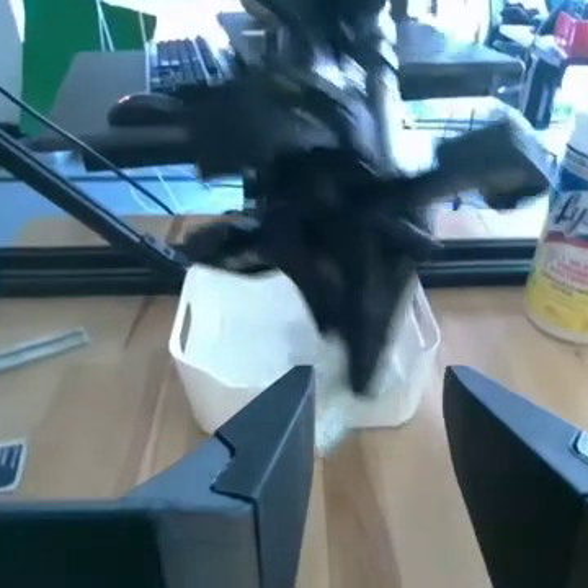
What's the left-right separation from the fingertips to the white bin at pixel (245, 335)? Laterally, the white bin lies away from the gripper tips by 9.7 centimeters to the left.
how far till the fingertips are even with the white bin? The forward distance from the fingertips along the gripper's pointing direction to the white bin is 35.9 centimeters.
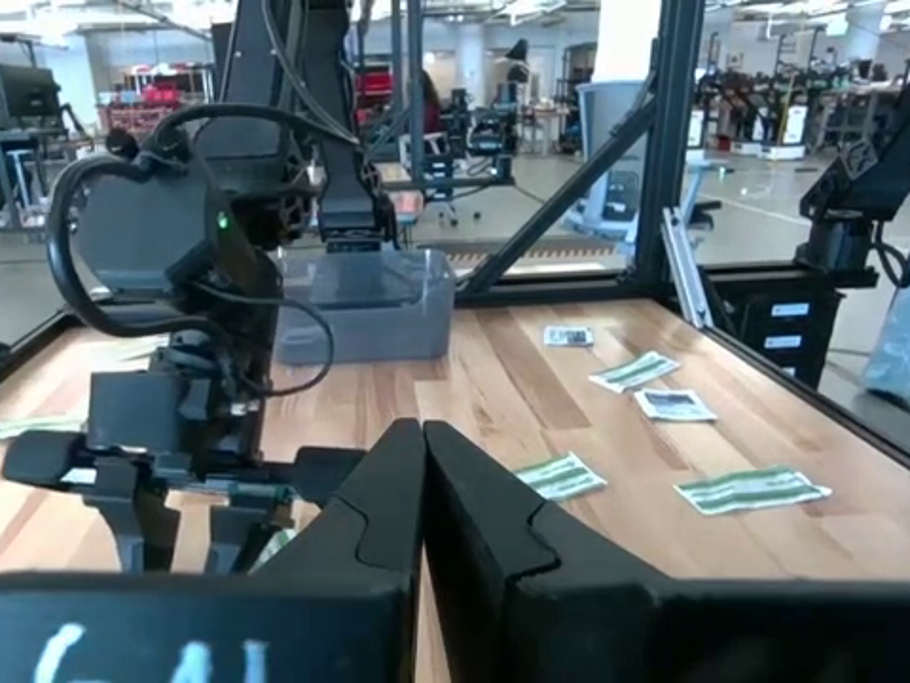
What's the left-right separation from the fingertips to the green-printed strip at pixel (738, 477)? Laterally, the green-printed strip at pixel (738, 477) lies away from the gripper tips by 23.7 centimeters to the right.
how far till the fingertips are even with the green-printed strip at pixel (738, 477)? The forward distance from the fingertips along the gripper's pointing direction to the green-printed strip at pixel (738, 477) is 26.4 centimeters.
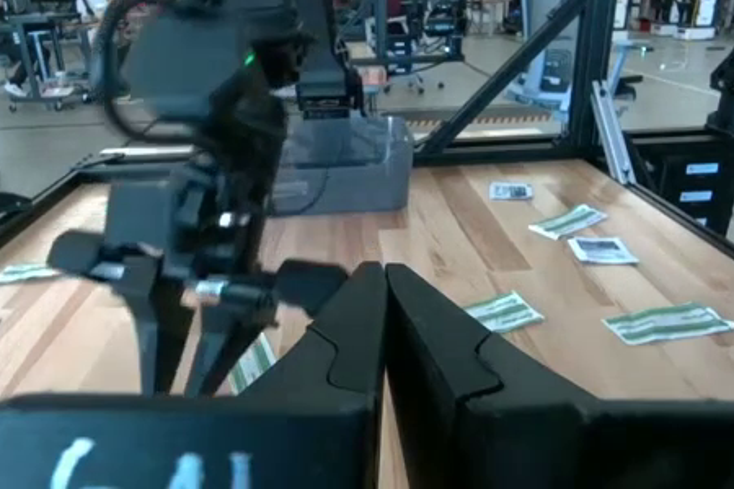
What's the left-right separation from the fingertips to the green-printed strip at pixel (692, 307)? Laterally, the green-printed strip at pixel (692, 307) lies away from the gripper tips by 26.7 centimeters to the right.
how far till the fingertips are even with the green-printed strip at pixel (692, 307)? The forward distance from the fingertips along the gripper's pointing direction to the green-printed strip at pixel (692, 307) is 26.8 centimeters.
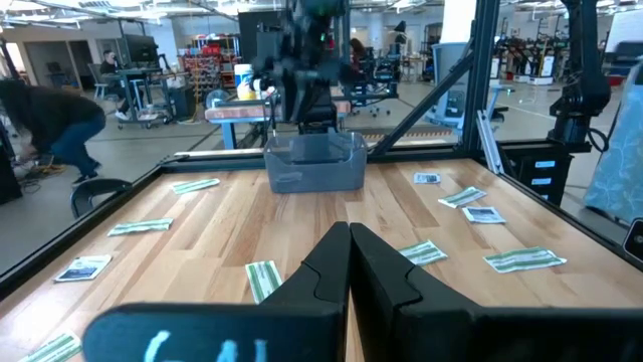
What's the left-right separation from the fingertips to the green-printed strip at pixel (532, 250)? Laterally, the green-printed strip at pixel (532, 250) lies away from the gripper tips by 25.8 centimeters to the right.
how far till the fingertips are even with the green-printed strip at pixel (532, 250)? The forward distance from the fingertips along the gripper's pointing direction to the green-printed strip at pixel (532, 250) is 26.6 centimeters.
